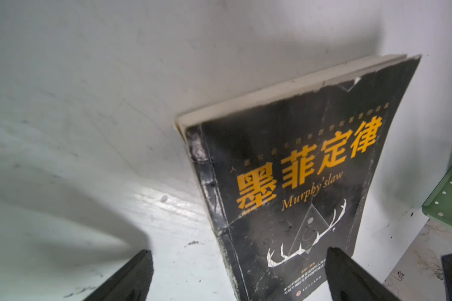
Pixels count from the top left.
Still short of the cover at (292, 193) after the jaws advance 6.2 centimeters straight ahead? Write 1 for yes and 0 for no.
0
Check whether the end effector's approach axis comes within 1.5 centimeters of the cover at (292, 193). Write 1 for yes and 0 for no.
0
